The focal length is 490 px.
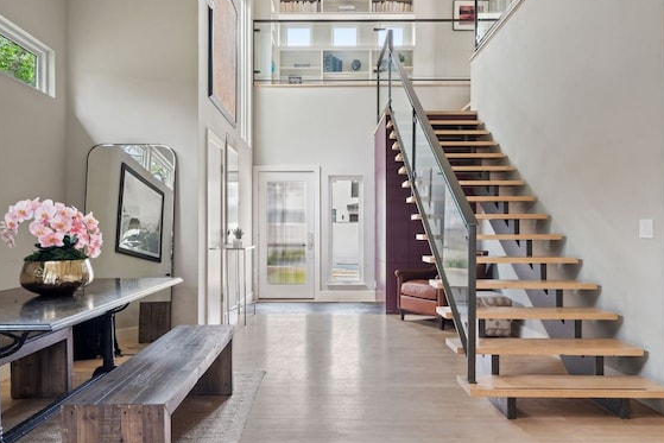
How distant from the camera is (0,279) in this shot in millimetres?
3585

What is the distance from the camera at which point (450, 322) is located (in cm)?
575

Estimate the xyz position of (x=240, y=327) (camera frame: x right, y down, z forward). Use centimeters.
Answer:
(-109, 126, 577)

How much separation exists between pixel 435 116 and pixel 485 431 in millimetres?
4555

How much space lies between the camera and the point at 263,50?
328 inches

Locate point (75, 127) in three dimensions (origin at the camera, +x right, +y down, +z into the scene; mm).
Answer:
(-2459, -898, 4609)

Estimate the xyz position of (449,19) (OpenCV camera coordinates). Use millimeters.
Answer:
(1997, -3435, 8392)

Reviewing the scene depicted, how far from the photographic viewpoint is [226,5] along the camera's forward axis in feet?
19.1

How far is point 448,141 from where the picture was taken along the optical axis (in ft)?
20.0

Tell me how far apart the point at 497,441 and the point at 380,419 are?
66cm

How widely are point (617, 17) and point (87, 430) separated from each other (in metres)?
4.05

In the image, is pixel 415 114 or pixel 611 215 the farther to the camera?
pixel 415 114

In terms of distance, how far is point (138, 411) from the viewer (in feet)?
6.09

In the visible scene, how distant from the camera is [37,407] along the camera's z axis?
122 inches

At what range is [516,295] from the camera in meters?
4.94

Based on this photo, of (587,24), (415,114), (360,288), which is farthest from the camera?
(360,288)

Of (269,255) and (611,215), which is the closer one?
(611,215)

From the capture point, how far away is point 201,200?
15.5ft

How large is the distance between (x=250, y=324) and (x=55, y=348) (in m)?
2.73

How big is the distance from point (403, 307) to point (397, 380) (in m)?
2.47

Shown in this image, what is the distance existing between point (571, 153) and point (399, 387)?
238 cm

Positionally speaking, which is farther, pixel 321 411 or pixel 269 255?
pixel 269 255

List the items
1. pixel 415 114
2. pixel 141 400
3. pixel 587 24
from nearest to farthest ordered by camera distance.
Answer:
pixel 141 400, pixel 587 24, pixel 415 114
